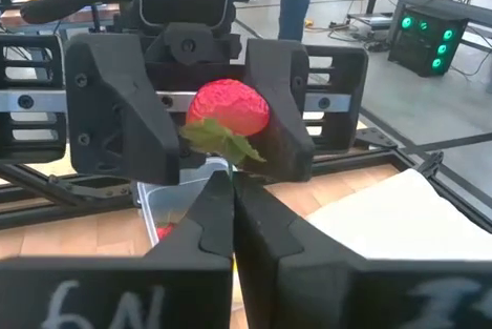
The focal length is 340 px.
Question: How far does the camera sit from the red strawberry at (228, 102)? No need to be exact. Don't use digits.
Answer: eleven centimetres

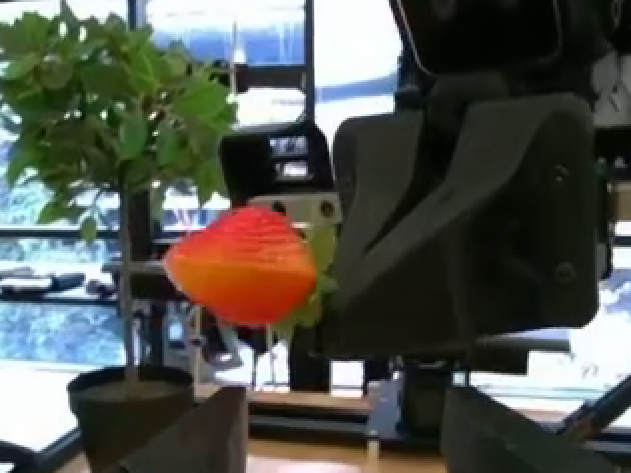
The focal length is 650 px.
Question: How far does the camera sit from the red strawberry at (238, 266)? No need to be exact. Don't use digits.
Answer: eleven centimetres

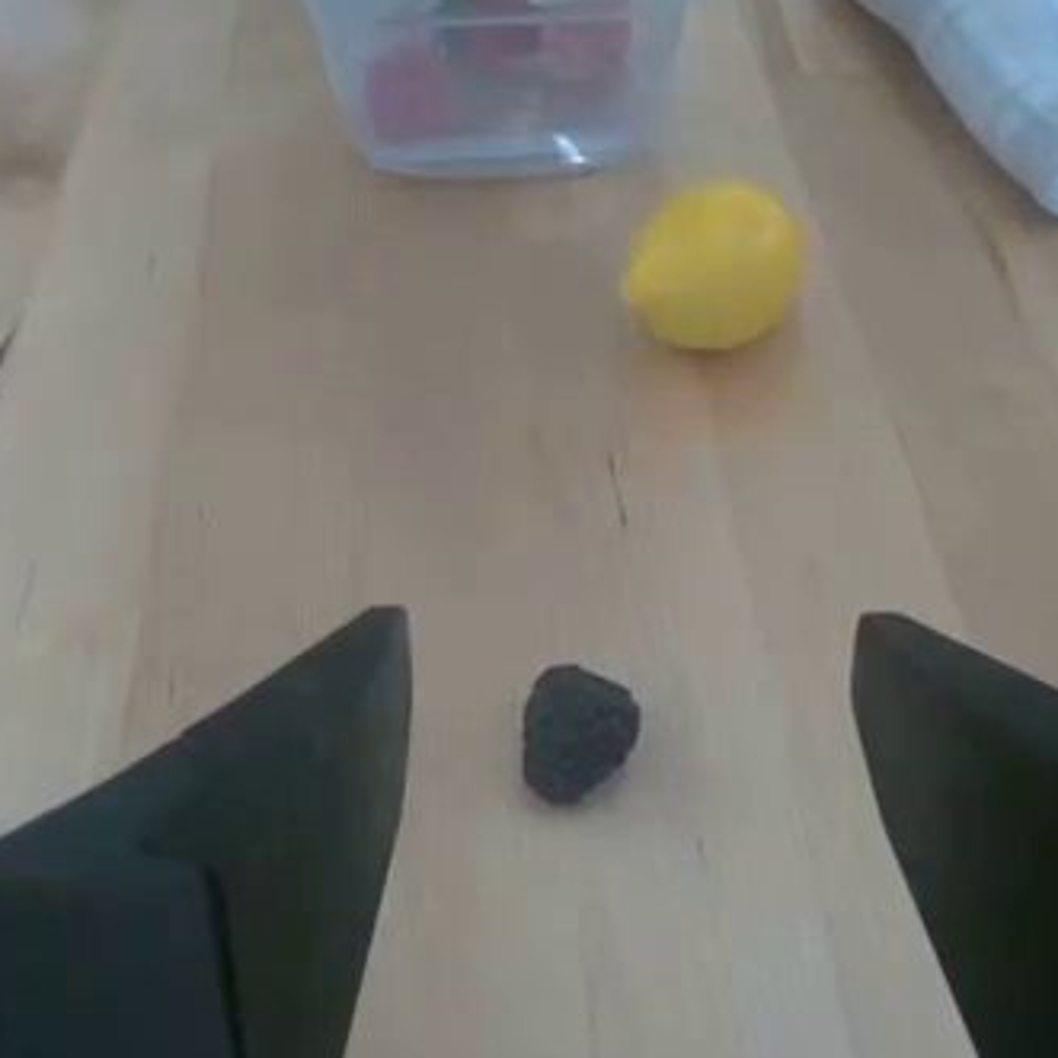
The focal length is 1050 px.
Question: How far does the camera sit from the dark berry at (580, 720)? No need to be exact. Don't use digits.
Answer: twenty-one centimetres

